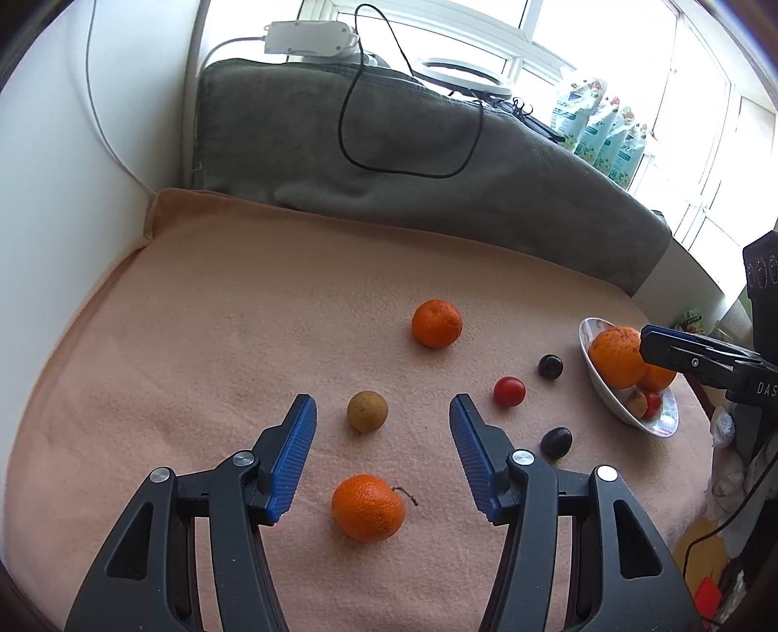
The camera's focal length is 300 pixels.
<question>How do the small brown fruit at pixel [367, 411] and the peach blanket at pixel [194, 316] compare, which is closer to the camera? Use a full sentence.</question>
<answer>Of the small brown fruit at pixel [367, 411] and the peach blanket at pixel [194, 316], nearest the camera position is the small brown fruit.</answer>
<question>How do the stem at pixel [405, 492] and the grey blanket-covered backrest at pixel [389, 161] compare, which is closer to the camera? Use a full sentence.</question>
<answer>Of the stem at pixel [405, 492] and the grey blanket-covered backrest at pixel [389, 161], nearest the camera position is the stem.</answer>
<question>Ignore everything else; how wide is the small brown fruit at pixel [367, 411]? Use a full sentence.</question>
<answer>The true width of the small brown fruit at pixel [367, 411] is 2.6cm.</answer>
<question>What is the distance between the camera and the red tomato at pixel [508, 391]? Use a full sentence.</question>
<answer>Looking through the camera, the red tomato at pixel [508, 391] is about 20.8cm away.</answer>
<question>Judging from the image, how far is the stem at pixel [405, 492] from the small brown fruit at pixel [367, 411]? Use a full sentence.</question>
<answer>The distance separating the stem at pixel [405, 492] and the small brown fruit at pixel [367, 411] is roughly 5.1cm.</answer>
